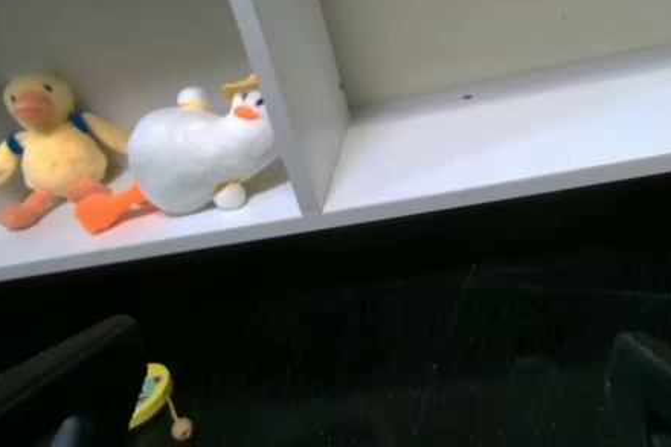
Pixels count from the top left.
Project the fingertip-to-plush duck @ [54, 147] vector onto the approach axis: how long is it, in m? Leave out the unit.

0.303

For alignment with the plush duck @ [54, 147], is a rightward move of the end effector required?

no

